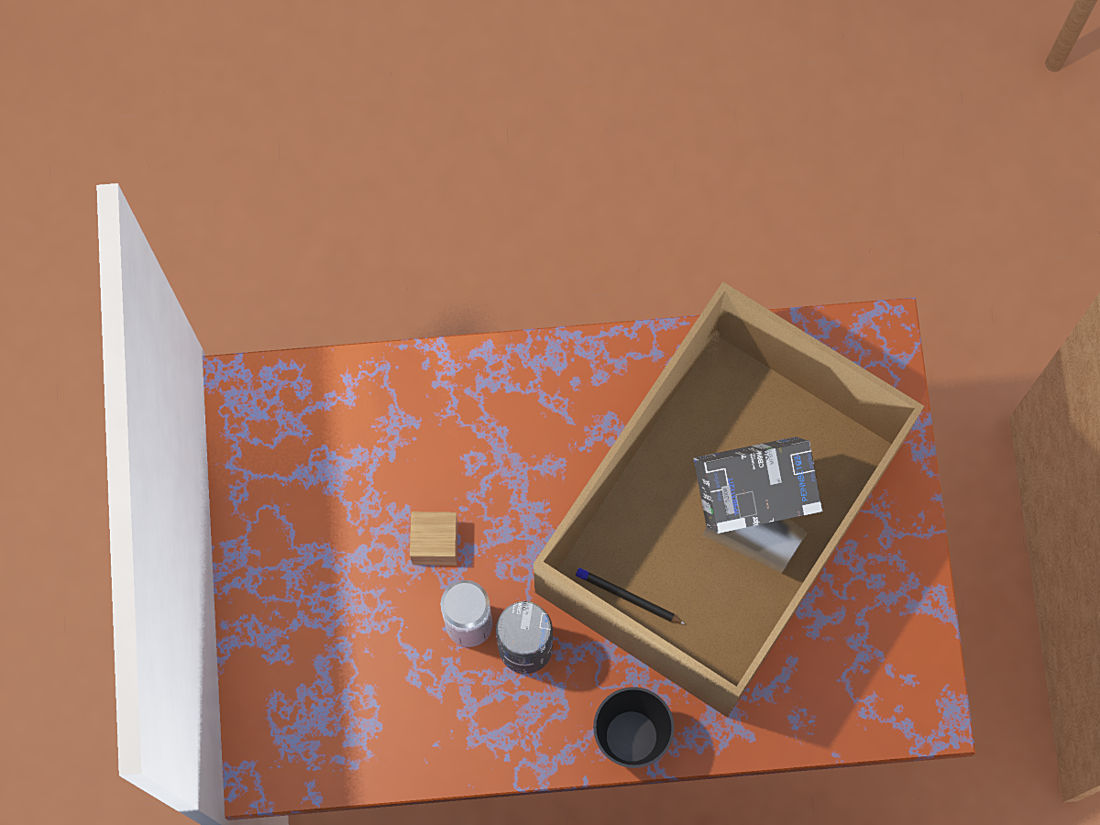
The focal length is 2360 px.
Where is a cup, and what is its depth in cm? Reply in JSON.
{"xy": [633, 727], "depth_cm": 265.0}
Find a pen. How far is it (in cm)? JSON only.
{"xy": [627, 596], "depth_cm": 267.8}
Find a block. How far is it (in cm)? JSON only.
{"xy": [434, 538], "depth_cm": 265.8}
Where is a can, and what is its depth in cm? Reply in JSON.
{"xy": [467, 613], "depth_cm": 255.2}
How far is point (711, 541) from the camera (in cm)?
270.5
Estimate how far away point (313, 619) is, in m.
2.686
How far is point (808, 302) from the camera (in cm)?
348.6
